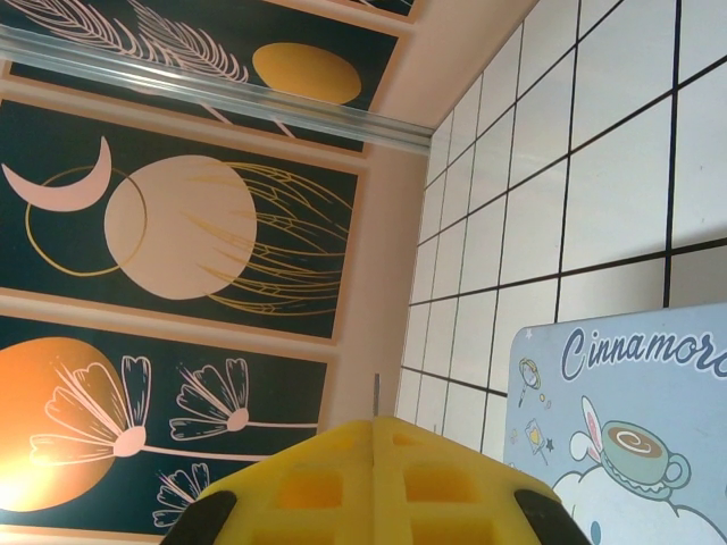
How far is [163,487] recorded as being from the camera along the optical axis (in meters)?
0.72

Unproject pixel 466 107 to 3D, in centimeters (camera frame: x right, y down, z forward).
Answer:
(14.6, -24.0, 63.2)

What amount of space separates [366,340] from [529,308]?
1.464 feet

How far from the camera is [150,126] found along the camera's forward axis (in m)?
0.77

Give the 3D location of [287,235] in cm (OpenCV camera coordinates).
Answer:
(-13.4, -7.4, 80.0)

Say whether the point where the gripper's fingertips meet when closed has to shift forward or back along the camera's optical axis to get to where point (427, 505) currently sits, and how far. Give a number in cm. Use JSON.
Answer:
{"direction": "back", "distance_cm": 3.3}

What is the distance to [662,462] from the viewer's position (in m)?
0.14

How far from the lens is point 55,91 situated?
749mm

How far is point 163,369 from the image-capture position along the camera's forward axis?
0.74 m

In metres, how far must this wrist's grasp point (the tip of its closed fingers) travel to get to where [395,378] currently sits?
0.67

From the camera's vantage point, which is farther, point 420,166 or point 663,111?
point 420,166

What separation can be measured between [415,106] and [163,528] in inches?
31.97

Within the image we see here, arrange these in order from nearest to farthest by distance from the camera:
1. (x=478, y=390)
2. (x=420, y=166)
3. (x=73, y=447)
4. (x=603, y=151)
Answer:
(x=603, y=151), (x=478, y=390), (x=73, y=447), (x=420, y=166)

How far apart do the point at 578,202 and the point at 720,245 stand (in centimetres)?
12.6

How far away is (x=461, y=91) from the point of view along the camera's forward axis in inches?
26.72

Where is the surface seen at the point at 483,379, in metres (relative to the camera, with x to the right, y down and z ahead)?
(0.118, 0.101, 0.441)

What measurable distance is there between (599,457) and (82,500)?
795 mm

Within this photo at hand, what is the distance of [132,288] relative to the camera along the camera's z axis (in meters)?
0.74

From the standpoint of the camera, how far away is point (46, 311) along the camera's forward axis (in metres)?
0.71

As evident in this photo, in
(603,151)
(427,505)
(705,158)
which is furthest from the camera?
(603,151)

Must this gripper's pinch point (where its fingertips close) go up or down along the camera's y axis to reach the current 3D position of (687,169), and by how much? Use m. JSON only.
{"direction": "up", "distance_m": 0.094}

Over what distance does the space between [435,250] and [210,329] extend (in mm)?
399

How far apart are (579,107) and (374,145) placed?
52.6 centimetres

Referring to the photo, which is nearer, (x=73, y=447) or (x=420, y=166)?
(x=73, y=447)

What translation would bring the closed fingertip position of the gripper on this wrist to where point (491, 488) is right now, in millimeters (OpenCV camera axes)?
(16, -4, -30)

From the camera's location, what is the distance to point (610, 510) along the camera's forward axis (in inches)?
6.43

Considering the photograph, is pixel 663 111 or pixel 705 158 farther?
pixel 663 111
